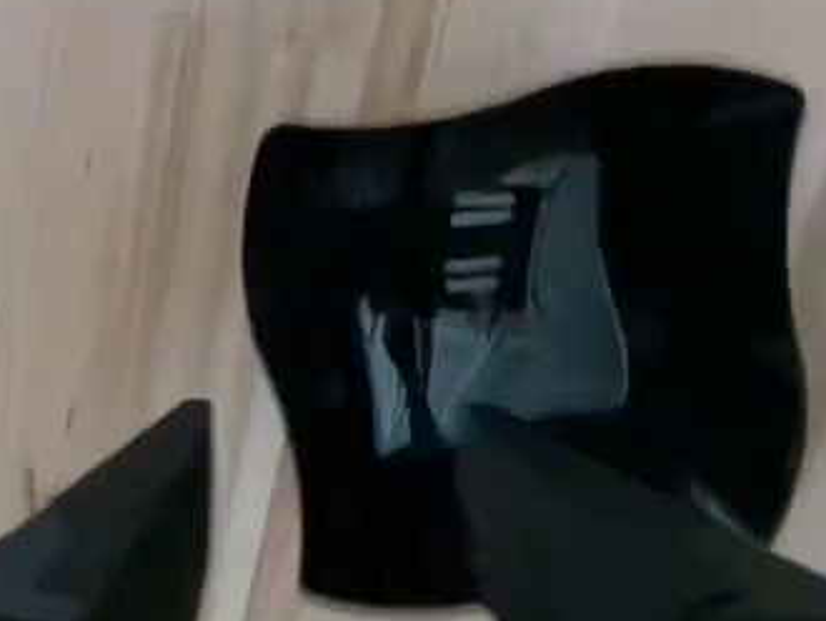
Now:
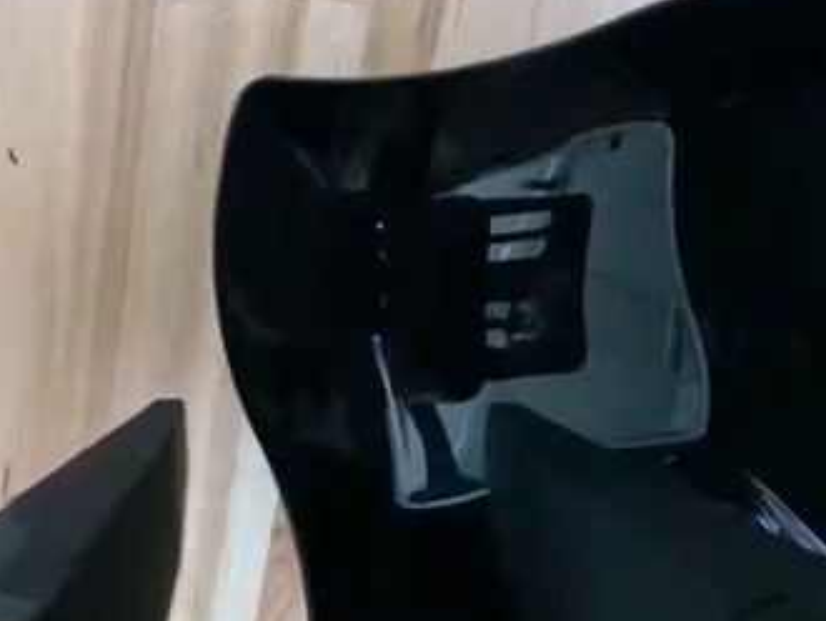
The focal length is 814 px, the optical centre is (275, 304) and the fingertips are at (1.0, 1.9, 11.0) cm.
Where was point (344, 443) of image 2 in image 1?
[340, 406]
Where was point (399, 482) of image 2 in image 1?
[381, 440]
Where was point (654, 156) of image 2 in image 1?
[584, 181]
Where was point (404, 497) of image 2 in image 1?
[386, 452]
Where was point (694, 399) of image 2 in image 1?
[616, 378]
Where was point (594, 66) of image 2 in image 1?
[541, 115]
